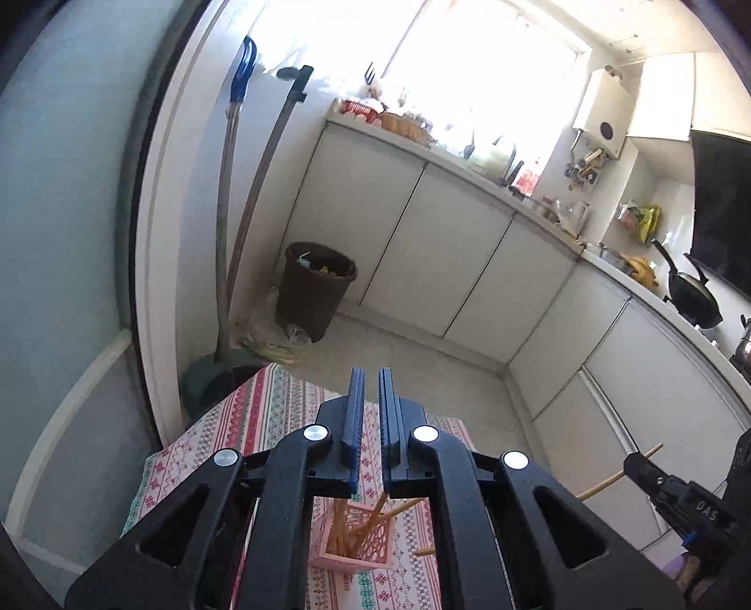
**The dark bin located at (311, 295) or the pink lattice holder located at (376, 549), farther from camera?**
The dark bin

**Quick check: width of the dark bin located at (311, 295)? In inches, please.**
8.3 in

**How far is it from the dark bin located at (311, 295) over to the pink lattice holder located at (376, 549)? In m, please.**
0.760 m

